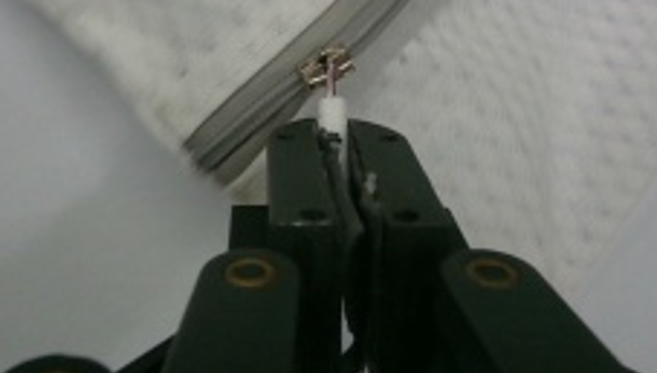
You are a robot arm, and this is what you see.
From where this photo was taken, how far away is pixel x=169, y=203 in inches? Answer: Estimated at 5.1 inches.
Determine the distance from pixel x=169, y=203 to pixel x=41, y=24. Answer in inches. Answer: Looks like 1.9 inches.
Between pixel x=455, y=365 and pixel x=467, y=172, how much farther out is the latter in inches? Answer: Roughly 2.8 inches farther from the camera.
